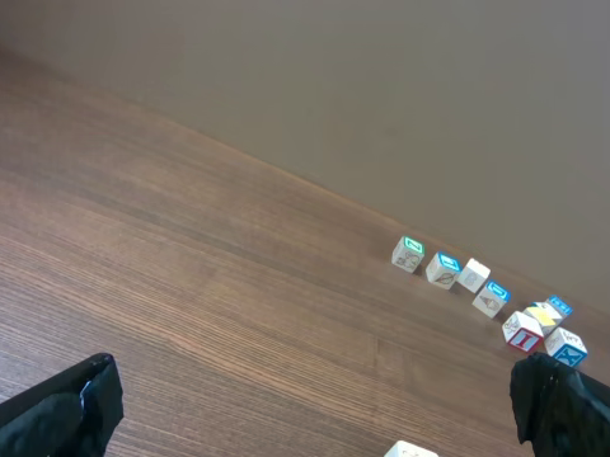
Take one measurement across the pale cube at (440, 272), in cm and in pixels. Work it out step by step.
Physical size: about 4.1 cm
Endpoints: (434, 284), (450, 257)
Size in the image = sqrt((450 - 434)^2 + (284 - 257)^2) = 31 px
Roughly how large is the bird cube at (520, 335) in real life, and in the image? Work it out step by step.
Physical size: about 3.7 cm
Endpoints: (515, 346), (530, 318)
Size in the image = sqrt((530 - 515)^2 + (346 - 318)^2) = 32 px
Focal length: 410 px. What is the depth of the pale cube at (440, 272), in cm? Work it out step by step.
Distance = focal length * physical size / size in the image = 410 * 4.1 / 31 = 54.2 cm
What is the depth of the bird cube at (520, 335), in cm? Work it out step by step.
Distance = focal length * physical size / size in the image = 410 * 3.7 / 32 = 47.4 cm
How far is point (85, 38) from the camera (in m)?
0.576
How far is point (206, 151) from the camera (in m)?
0.574
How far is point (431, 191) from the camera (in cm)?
61.8
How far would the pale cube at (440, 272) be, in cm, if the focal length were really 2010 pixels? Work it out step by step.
Distance = focal length * physical size / size in the image = 2010 * 4.1 / 31 = 265.8 cm
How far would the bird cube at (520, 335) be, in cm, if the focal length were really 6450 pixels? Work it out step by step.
Distance = focal length * physical size / size in the image = 6450 * 3.7 / 32 = 745.8 cm
